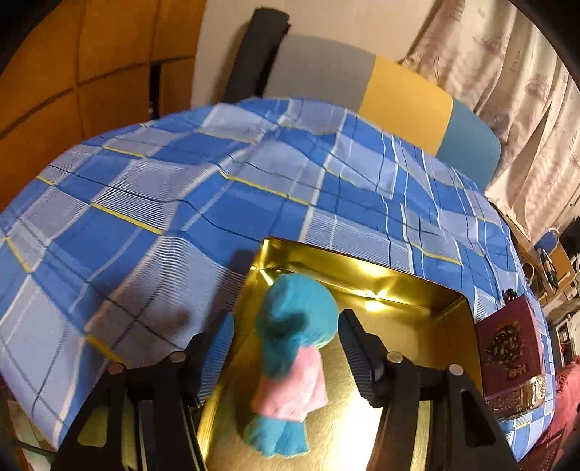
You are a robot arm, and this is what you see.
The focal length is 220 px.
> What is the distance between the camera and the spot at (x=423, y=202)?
20.3 inches.
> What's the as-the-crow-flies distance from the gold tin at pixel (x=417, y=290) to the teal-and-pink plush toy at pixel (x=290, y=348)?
7.3 inches.
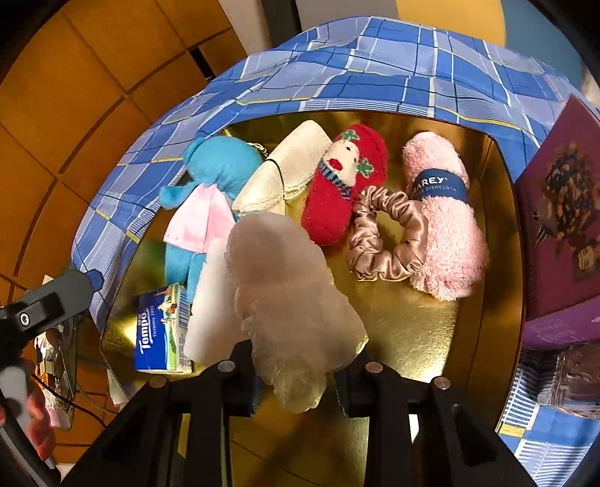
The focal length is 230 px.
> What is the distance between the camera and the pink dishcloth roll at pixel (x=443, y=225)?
4.3 inches.
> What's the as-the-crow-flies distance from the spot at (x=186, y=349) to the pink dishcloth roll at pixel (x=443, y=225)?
7.5 inches.
